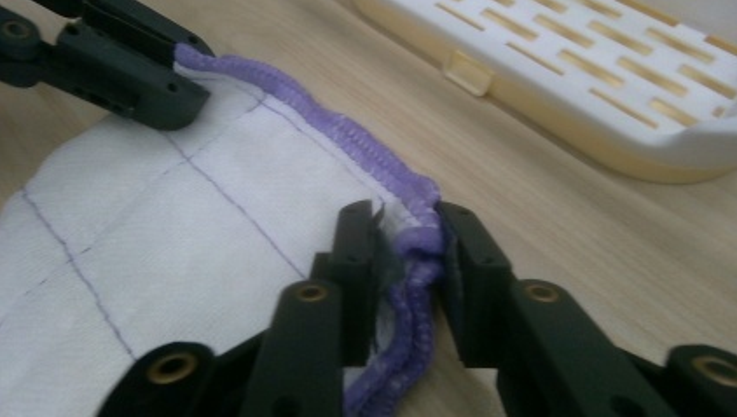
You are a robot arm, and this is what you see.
### Please identify which of the point at (605, 75) and the point at (229, 271) is nearest the camera.
The point at (229, 271)

### is the point at (163, 318) nearer to camera compared to the point at (629, 236)
(yes/no)
Yes

### Please tell me whether the point at (170, 370) or the point at (580, 288) is farther from the camera.
The point at (580, 288)

### What's the distance to the point at (516, 269) from the camera position?
About 11.2 cm

### How far would I have to move to get from the point at (605, 75) to the point at (629, 236) in a straight line?
About 5.2 cm

### I'd like to know the distance between the point at (170, 370) and the point at (229, 271).
About 3.9 cm

